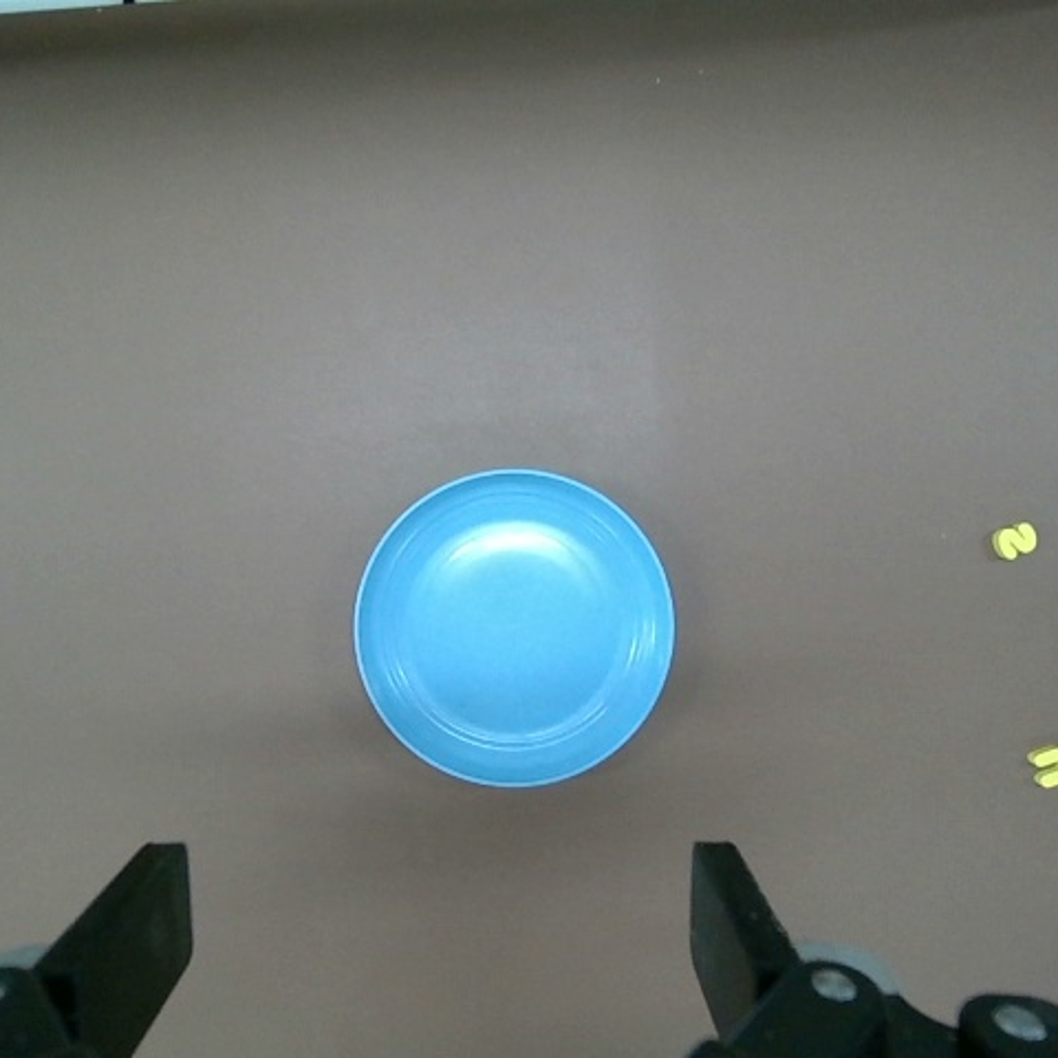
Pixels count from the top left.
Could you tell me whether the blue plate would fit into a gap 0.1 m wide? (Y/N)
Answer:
N
